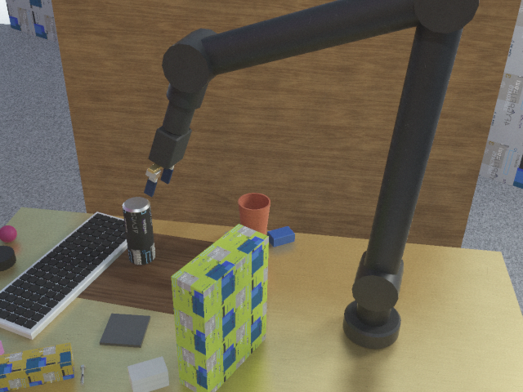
Question: Which of the box at (221, 308) and the ball is the camera farther from?
Answer: Farther: the ball

Question: What gripper opening do I need for the tile at (125, 330), in inches?
Answer: That'd be about 2.8 inches.

Question: What's the depth of the tile at (125, 330) in this frame, in inches?
Answer: It's 40.8 inches away.

Question: What is the distance between the camera and the keyboard, in inches?
Answer: I'd say 44.9 inches.

